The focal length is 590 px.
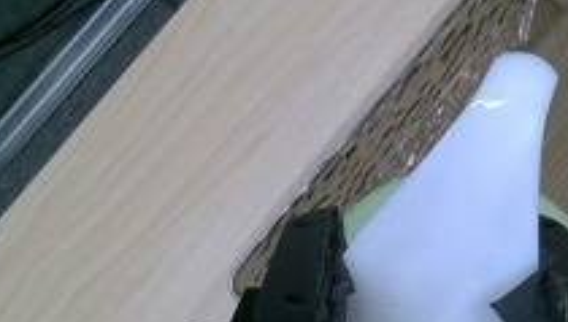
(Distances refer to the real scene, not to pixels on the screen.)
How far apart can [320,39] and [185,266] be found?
175mm

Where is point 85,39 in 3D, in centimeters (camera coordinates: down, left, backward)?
(-23.3, 38.2, -124.8)

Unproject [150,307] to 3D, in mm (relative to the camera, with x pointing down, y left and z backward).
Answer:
(96, 86, -391)

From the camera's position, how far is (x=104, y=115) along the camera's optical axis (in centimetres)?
44.1

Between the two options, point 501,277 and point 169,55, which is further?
point 169,55

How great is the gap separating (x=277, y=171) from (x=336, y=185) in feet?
0.23

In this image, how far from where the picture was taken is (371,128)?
1.014 ft

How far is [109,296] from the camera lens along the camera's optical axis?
15.81 inches

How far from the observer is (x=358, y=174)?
13.55 inches

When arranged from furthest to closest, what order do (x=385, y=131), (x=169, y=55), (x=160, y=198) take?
(x=169, y=55) > (x=160, y=198) > (x=385, y=131)

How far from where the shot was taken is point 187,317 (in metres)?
0.38

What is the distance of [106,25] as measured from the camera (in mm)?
1240

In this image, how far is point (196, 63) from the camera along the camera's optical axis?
429 millimetres

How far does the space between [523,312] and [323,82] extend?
1.050 ft

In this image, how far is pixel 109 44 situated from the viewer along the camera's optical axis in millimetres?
1228

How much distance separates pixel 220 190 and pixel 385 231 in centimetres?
30.5

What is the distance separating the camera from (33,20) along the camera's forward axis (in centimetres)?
129.5

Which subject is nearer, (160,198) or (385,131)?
(385,131)

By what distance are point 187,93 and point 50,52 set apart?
3.083 feet

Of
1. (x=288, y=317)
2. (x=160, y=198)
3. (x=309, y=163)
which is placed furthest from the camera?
(x=160, y=198)

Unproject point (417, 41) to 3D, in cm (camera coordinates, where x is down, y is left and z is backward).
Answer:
(-7.7, -8.7, -38.3)

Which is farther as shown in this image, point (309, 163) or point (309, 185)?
point (309, 163)
